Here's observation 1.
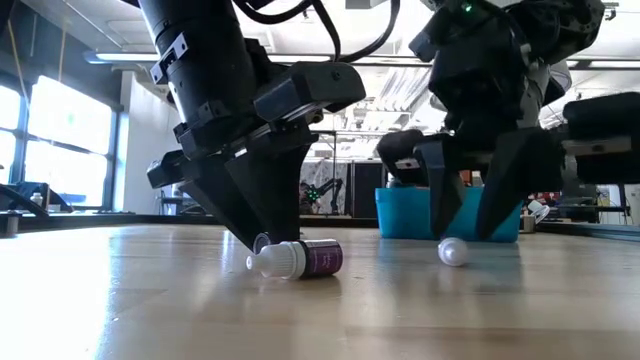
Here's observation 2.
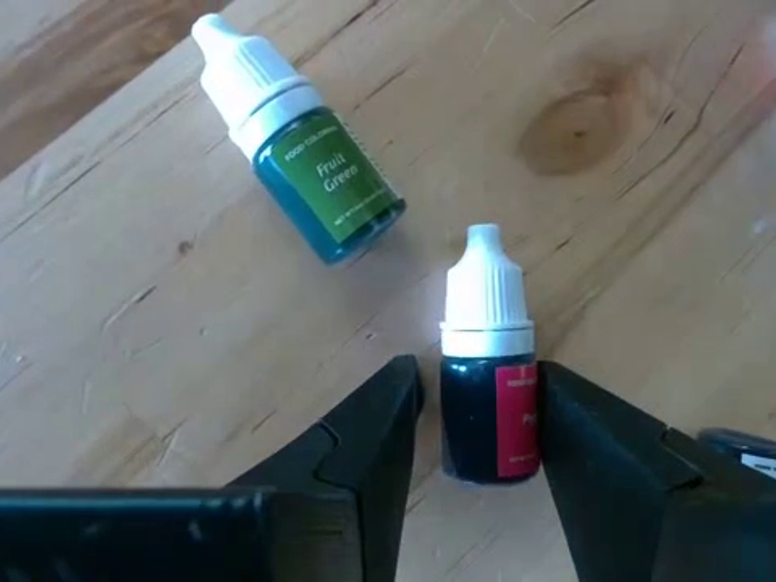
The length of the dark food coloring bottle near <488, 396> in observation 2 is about 46 millimeters.
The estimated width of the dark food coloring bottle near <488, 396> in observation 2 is 16 millimeters.
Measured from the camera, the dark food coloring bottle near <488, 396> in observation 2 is 89 millimeters away.
